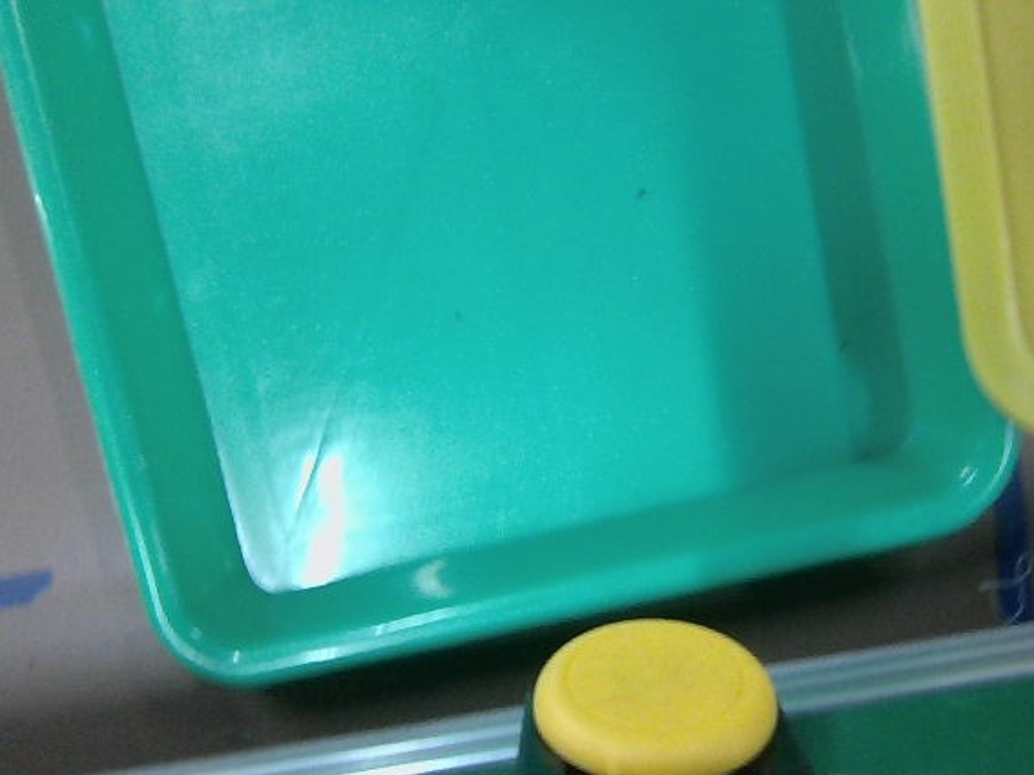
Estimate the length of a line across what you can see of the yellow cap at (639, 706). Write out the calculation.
Real span ≈ 4.0 cm
Edges: (533, 706), (775, 706)
Apparent span = 775 - 533 = 242 px
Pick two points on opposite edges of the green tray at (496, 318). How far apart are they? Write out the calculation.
Real span ≈ 24.1 cm
Edges: (79, 356), (934, 171)
Apparent span = √((934 - 79)² + (356 - 171)²) = 875 px
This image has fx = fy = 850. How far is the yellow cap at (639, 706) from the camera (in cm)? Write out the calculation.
Distance = focal length · real span / apparent span = 850 · 4.0 / 242 = 14.0 cm
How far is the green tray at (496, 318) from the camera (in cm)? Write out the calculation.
Distance = focal length · real span / apparent span = 850 · 24.1 / 875 = 23.4 cm
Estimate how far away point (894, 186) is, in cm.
24.0
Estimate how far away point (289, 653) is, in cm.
24.4
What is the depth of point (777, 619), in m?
0.262
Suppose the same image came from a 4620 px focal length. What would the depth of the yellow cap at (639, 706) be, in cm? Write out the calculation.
Distance = focal length · real span / apparent span = 4620 · 4.0 / 242 = 76.4 cm
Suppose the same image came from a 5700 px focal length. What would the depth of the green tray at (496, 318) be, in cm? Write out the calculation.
Distance = focal length · real span / apparent span = 5700 · 24.1 / 875 = 157.0 cm
